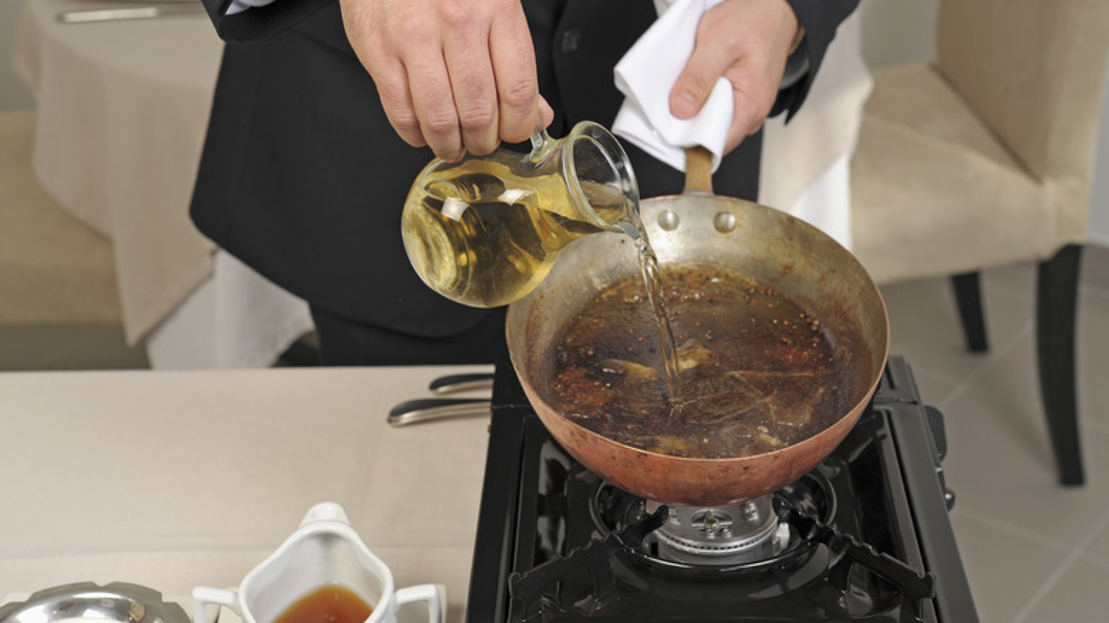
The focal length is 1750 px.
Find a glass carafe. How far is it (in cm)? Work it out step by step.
Pixel: (516, 212)
Edge pixels: (408, 258), (630, 167)
Apparent size = sqrt((630 - 408)**2 + (258 - 167)**2) = 240 px
Physical size ~ 15.4 cm
Distance = focal length * physical size / apparent size = 1750 * 15.4 / 240 = 112.3 cm
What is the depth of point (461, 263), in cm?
113.5
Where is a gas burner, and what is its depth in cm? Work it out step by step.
Pixel: (722, 528)
Edge pixels: (600, 531), (828, 519)
Apparent size = sqrt((828 - 600)**2 + (531 - 519)**2) = 228 px
Physical size ~ 14.4 cm
Distance = focal length * physical size / apparent size = 1750 * 14.4 / 228 = 110.5 cm
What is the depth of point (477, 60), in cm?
106.8
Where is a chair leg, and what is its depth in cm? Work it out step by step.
Pixel: (1059, 356)
Edge pixels: (1057, 253), (1065, 484)
Apparent size = sqrt((1065 - 1057)**2 + (484 - 253)**2) = 231 px
Physical size ~ 31.4 cm
Distance = focal length * physical size / apparent size = 1750 * 31.4 / 231 = 237.9 cm
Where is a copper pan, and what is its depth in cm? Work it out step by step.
Pixel: (742, 255)
Edge pixels: (521, 383), (873, 283)
Apparent size = sqrt((873 - 521)**2 + (383 - 283)**2) = 366 px
Physical size ~ 25.2 cm
Distance = focal length * physical size / apparent size = 1750 * 25.2 / 366 = 120.5 cm
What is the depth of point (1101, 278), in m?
3.05
